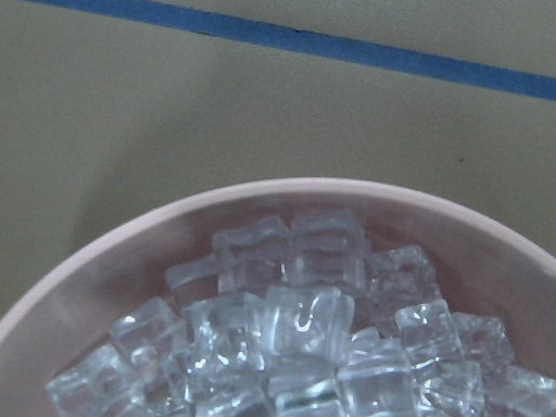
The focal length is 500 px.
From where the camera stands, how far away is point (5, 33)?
0.718 feet

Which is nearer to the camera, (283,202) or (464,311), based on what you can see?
(283,202)

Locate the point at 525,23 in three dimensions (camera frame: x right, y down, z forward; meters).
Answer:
(0.109, -0.082, 0.217)

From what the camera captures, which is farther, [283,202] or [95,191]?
[95,191]

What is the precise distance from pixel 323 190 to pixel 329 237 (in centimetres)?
4.2

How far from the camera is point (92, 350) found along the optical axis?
17.6cm

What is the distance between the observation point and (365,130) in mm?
220

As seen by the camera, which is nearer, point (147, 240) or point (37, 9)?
point (147, 240)

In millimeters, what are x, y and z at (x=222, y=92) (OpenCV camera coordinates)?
(-24, -51, 219)

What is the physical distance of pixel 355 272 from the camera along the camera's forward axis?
0.546ft

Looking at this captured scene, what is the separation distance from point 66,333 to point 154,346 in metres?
0.032

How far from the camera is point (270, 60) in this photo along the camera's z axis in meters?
0.219

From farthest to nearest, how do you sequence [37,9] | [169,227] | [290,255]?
1. [37,9]
2. [290,255]
3. [169,227]

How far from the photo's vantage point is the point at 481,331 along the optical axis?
0.171 meters

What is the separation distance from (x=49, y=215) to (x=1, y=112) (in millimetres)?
50

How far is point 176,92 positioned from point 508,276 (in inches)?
5.97

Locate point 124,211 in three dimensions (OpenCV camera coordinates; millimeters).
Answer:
(-68, 1, 224)

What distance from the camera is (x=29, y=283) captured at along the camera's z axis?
224 millimetres

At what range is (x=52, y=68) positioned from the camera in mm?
220

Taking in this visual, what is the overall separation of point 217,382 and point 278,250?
4.7 centimetres

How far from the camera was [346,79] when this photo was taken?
0.718 ft

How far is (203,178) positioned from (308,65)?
68 mm

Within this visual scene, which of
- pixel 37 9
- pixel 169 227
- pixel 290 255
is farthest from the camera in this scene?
pixel 37 9
